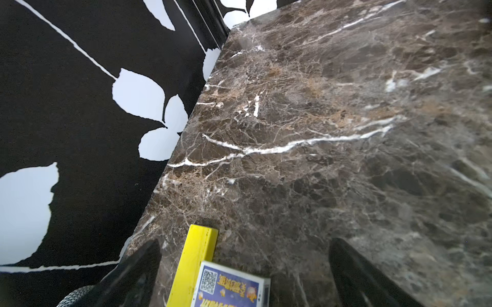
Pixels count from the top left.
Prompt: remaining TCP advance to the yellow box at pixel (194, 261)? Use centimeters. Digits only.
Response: 3.8

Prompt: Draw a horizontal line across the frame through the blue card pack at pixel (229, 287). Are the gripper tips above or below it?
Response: Above.

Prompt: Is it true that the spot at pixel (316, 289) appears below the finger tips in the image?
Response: Yes.

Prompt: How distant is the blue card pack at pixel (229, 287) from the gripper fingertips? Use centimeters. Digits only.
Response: 6.5

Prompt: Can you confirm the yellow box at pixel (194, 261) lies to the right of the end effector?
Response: No.

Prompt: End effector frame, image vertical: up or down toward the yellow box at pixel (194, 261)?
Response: down

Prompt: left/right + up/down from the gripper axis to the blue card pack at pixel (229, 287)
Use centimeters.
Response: 1.0 to the left, then 6.3 down

